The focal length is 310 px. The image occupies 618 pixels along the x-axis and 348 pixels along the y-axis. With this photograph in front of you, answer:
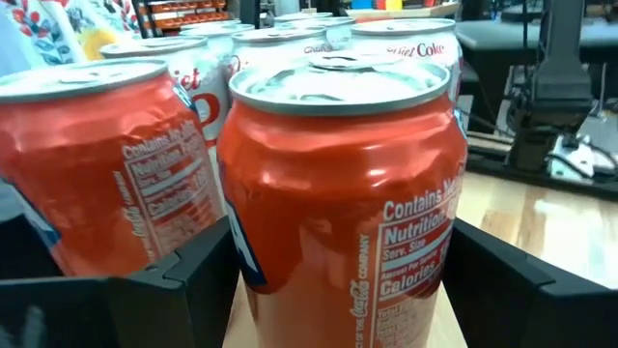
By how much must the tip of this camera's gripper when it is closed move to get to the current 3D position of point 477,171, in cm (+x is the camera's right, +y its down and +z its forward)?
(27.3, -2.5, 42.4)

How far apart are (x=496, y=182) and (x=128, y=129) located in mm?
543

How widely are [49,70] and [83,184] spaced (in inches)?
2.24

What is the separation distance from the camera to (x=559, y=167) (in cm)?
48.2

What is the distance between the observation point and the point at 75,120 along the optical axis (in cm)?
8.9

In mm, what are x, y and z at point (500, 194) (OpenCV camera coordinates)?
(289, 30, 476)

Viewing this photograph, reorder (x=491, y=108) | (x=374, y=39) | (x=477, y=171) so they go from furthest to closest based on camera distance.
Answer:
(x=491, y=108) → (x=477, y=171) → (x=374, y=39)

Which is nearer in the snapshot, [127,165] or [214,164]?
[127,165]

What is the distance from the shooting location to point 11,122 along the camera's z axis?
0.285ft

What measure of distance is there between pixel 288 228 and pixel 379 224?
20 millimetres

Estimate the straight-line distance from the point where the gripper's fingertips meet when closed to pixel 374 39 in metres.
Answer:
0.095

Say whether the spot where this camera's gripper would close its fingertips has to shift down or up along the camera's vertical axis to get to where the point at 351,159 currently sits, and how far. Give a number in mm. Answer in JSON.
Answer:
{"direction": "up", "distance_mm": 22}

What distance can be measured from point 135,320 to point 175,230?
0.069m

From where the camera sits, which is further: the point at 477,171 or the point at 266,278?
the point at 477,171

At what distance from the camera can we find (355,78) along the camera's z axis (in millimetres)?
74

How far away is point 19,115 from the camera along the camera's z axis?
87 mm

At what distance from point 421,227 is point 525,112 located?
1.629 ft

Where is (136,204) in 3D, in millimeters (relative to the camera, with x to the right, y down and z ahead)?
(-57, 10, 101)

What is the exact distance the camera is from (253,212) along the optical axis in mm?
72

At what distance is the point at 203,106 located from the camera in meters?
0.166

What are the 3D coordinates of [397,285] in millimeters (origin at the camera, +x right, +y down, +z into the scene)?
(22, 28, 79)

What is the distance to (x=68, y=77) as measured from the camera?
103mm

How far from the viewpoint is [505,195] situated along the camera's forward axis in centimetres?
47.2

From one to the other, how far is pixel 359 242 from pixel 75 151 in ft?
0.274

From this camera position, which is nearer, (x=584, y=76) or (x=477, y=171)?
(x=584, y=76)

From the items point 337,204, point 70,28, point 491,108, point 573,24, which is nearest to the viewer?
point 337,204

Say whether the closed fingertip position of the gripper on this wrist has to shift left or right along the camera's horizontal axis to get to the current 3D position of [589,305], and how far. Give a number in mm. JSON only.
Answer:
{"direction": "right", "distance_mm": 37}
